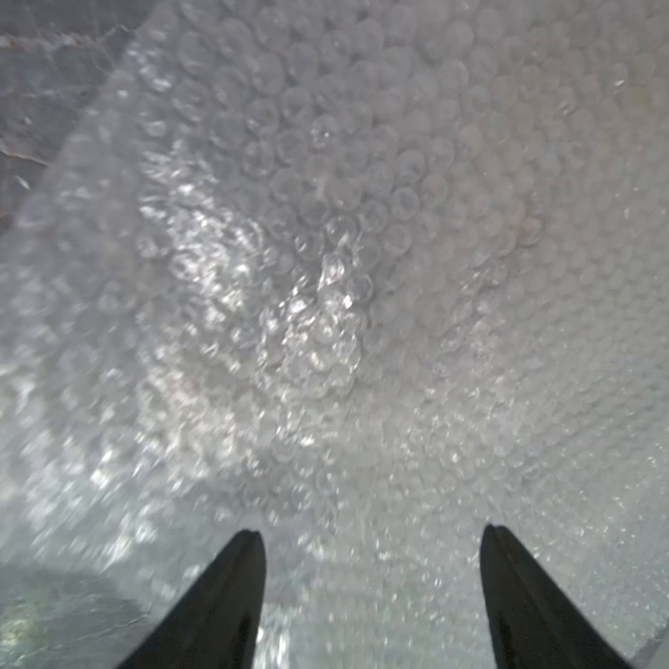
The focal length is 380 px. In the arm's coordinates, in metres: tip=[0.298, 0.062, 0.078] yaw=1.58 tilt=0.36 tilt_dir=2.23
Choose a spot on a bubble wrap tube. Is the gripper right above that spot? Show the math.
Bubble wrap tube: pixel (402, 280)
Spot straight below the gripper: (331, 425)
Gap right in the image ≈ 0.027 m
Gap up in the image ≈ 0.057 m
Image right, in the arm's axes = (cos(yaw), sin(yaw)) = (cos(1.58), sin(1.58)) = (-0.009, 1.000)
Image up, in the arm's axes = (-sin(yaw), cos(yaw)) = (-1.000, -0.009)
Move = gap right × image right + gap up × image up = 0.027 × (-0.009, 1.000) + 0.057 × (-1.000, -0.009) = (-0.057, 0.026) m
New position = tip + move = (0.298, 0.062) + (-0.057, 0.026) = (0.241, 0.088) m
Length of the move = √((-0.057)² + 0.026²) = 0.063 m
Lined up (within 0.02 m)? 0.063 ≥ 0.02, so no
